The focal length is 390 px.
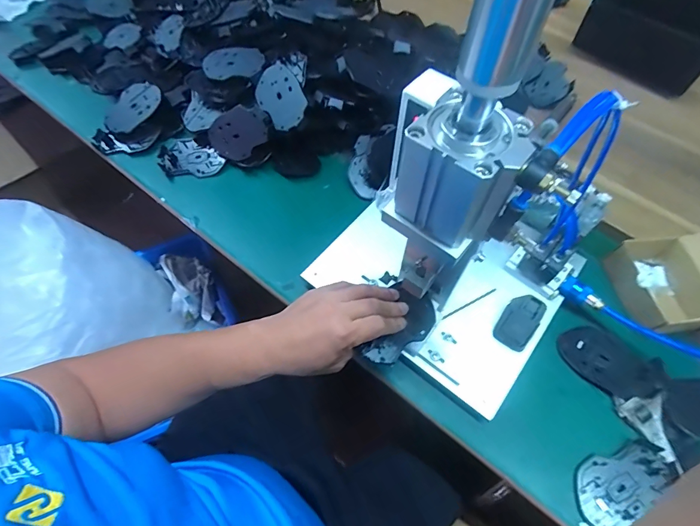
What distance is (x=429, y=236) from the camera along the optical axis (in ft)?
0.969

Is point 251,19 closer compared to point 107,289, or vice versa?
point 251,19

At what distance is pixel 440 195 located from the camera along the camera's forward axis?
0.259m

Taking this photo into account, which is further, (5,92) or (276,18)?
(5,92)

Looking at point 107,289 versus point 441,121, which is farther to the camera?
point 107,289

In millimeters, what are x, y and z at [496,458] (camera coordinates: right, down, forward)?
(177, 236, 466)

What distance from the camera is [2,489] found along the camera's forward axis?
223 millimetres

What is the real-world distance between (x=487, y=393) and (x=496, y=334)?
0.077 m

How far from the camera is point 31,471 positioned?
0.794ft

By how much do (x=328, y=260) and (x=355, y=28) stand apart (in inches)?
16.88

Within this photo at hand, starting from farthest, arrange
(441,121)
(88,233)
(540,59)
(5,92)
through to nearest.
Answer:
(5,92)
(88,233)
(540,59)
(441,121)

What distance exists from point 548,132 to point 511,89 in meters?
0.495

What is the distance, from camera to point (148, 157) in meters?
0.683

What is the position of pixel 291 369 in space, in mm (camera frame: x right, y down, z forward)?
(-62, 113, 411)

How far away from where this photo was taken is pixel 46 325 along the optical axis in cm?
66.8

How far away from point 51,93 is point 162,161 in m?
0.355

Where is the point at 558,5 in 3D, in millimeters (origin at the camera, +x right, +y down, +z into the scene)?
(502, -620, 928)

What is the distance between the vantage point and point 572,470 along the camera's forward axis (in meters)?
0.446

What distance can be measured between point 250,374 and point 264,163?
15.14 inches

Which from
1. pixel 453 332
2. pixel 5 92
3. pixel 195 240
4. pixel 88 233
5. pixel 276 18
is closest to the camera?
pixel 453 332

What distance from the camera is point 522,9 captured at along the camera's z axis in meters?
0.169

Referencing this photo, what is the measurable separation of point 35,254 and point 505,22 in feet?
2.845

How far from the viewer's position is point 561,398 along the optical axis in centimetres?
49.5
